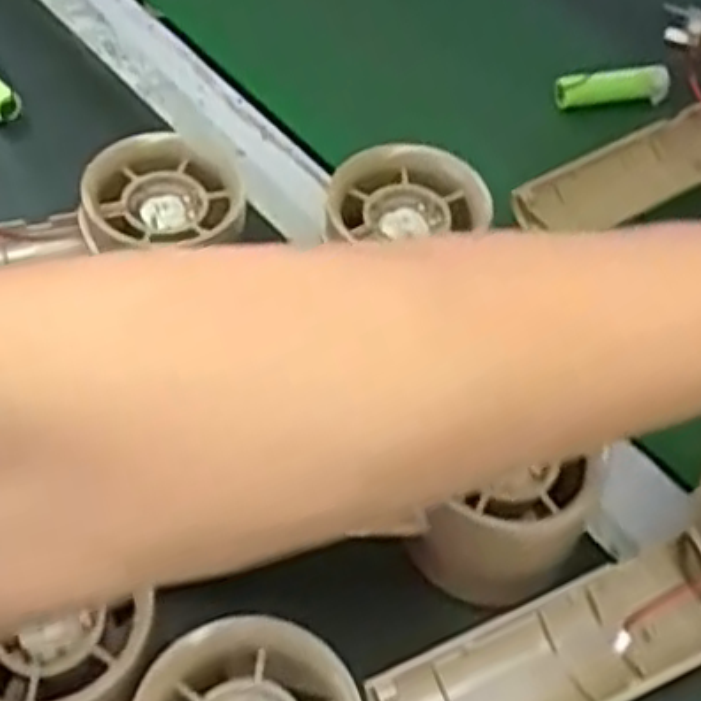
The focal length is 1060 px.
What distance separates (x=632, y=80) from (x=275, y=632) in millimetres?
327

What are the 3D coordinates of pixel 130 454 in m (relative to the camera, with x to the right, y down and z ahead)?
(-0.042, 0.020, 0.202)

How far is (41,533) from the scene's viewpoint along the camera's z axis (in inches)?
7.81

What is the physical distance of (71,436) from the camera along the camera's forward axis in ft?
0.64

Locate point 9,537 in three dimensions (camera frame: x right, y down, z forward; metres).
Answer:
(-0.063, 0.034, 0.195)

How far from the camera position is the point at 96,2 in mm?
520

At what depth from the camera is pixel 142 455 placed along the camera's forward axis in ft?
0.67

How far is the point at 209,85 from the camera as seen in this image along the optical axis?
0.47m

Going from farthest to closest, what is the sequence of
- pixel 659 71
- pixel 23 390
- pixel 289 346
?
pixel 659 71 > pixel 289 346 > pixel 23 390

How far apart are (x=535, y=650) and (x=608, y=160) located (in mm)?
213

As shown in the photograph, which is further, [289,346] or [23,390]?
[289,346]

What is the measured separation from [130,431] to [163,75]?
0.32m

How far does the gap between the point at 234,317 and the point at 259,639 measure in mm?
108

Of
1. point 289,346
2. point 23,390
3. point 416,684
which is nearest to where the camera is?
point 23,390

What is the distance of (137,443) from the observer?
202mm

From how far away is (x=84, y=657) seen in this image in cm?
27.4

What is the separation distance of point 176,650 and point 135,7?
1.149 feet

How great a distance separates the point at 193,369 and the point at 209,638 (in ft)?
0.33

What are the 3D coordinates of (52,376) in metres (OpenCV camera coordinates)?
(-0.055, 0.005, 0.193)

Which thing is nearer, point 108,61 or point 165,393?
point 165,393

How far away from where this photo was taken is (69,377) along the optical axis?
19.4 centimetres

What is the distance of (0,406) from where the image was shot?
188 mm
